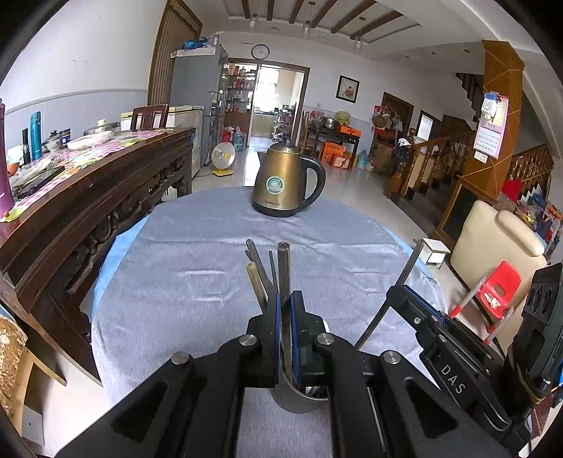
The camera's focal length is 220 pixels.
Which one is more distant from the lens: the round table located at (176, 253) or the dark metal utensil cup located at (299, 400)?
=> the round table
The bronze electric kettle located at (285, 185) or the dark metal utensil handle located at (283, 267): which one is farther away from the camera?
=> the bronze electric kettle
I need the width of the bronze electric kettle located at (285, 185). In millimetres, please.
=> 206 mm
